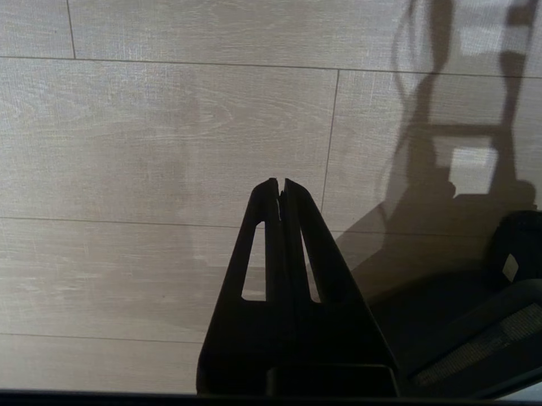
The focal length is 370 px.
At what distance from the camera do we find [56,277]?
49.4cm

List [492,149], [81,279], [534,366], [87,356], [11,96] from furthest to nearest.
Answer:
[87,356], [81,279], [492,149], [11,96], [534,366]

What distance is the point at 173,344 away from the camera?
1.787 feet

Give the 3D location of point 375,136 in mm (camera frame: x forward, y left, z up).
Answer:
(434, -120, 77)

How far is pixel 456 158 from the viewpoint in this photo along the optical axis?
448 mm

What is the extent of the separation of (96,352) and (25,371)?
5.22 inches

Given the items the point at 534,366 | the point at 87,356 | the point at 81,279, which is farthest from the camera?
the point at 87,356

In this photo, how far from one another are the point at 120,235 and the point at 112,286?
8.3cm

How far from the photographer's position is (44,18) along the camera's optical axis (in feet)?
1.214

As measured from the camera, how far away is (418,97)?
0.418m

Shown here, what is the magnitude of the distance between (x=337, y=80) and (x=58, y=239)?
40.5 cm

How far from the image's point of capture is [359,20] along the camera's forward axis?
385mm

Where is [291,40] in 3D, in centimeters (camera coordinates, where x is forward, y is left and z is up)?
(39.0, -2.1, 17.2)

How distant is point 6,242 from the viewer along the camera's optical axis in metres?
0.470

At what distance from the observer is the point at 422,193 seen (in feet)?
1.523

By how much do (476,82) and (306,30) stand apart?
0.195 metres

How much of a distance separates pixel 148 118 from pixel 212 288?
24.4cm

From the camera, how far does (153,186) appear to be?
0.447 m

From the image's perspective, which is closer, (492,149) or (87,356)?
(492,149)

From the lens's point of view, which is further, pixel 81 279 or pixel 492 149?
pixel 81 279

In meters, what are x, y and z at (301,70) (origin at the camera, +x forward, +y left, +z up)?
(0.402, -0.033, 0.144)

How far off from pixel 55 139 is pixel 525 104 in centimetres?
54.0

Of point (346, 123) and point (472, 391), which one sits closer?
point (472, 391)
